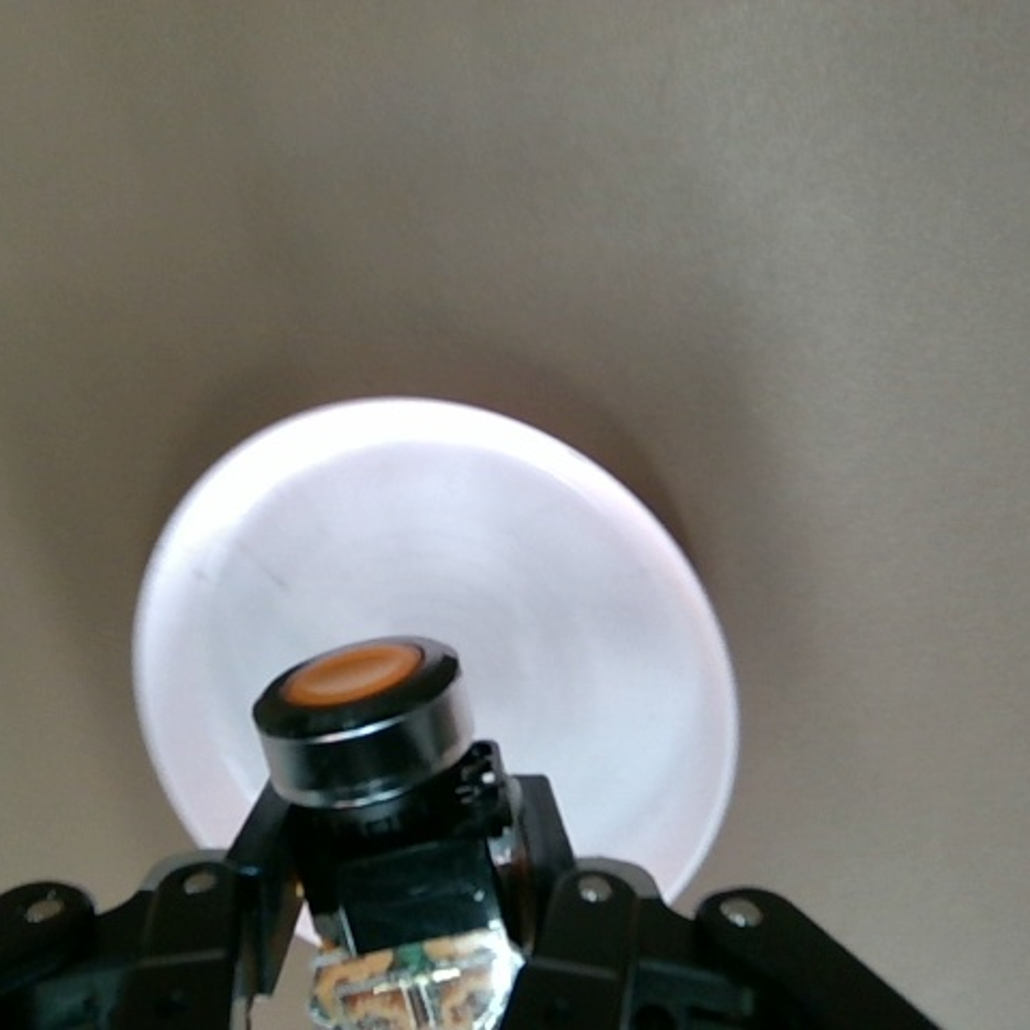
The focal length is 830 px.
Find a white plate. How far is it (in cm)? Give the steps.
Location: (389, 516)
Opposite edges: (140, 603), (728, 669)
Apparent size = sqrt((728 - 140)**2 + (669 - 603)**2) = 592 px
Actual size ~ 17.9 cm
Depth = focal length * actual size / apparent size = 830 * 17.9 / 592 = 25.1 cm
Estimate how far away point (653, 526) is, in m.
0.224
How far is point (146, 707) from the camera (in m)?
0.267
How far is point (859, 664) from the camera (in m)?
0.233
